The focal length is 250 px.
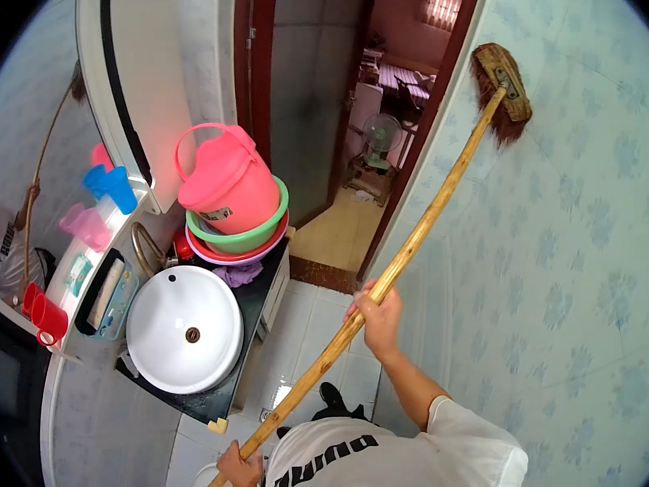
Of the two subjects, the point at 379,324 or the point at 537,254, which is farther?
the point at 537,254

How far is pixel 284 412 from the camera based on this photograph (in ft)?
1.206

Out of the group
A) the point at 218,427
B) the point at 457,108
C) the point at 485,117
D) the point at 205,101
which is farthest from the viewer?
the point at 205,101

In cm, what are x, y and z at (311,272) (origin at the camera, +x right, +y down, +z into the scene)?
(-9.6, 20.8, 178.9)

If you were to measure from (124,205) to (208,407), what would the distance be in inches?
25.86

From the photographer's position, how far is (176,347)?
75.0 centimetres

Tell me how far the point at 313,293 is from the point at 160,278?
113.7 cm

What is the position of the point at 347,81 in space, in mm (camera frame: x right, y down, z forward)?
(117, -919, 1193)

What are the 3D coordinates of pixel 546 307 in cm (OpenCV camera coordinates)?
(47.7, 13.4, 36.5)

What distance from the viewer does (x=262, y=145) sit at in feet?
3.706

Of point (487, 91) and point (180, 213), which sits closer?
point (487, 91)

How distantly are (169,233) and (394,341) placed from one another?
906 millimetres

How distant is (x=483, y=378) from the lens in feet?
1.632

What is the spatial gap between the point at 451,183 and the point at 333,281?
5.045 feet

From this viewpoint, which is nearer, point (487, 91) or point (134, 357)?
point (487, 91)

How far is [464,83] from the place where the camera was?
55.0 cm

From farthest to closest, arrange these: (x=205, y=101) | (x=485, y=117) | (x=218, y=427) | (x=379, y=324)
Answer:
(x=205, y=101) > (x=218, y=427) > (x=485, y=117) > (x=379, y=324)

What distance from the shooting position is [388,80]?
3352 mm

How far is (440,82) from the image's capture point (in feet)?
2.191

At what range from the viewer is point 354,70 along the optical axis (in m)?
1.167

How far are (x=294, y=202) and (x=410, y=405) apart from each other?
4.543 ft

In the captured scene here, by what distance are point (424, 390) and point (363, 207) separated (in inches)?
70.46

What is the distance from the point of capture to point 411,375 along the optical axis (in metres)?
0.366
